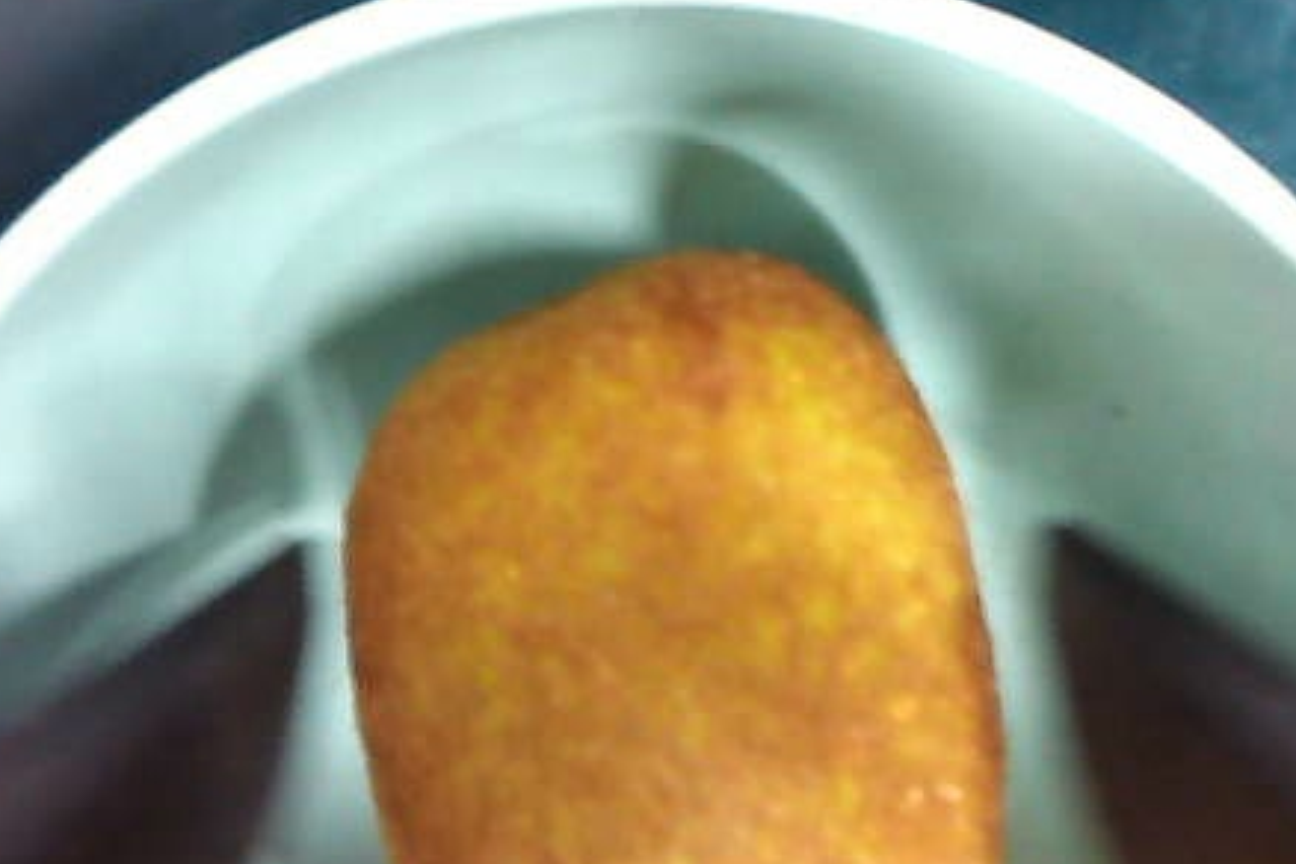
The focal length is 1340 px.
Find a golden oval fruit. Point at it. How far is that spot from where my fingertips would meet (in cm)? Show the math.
Where the fingertips would meet: at (696, 565), depth ≈ 12.3 cm
Golden oval fruit: at (679, 611), depth ≈ 10.1 cm
Forward = object depth − fingertip depth = 10.1 − 12.3 = -2.2 cm
Right of the fingertips ≈ -0.2 cm
Down from the fingertips ≈ -0.2 cm
Distance = √(forward² + right² + down²) = √((-2.2)² + (-0.2)² + (-0.2)²) = 2.2 cm
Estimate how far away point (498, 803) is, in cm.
10.1
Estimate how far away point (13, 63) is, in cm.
14.2
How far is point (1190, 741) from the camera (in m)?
0.088
